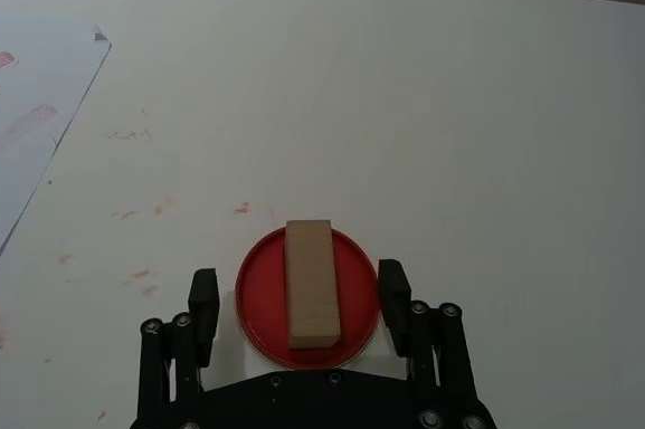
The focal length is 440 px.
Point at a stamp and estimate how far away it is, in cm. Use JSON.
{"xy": [310, 283], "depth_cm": 17.5}
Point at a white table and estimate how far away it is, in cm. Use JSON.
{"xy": [399, 87], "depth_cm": 27.4}
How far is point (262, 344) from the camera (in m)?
0.180
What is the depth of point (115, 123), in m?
0.258
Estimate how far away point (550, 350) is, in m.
0.189
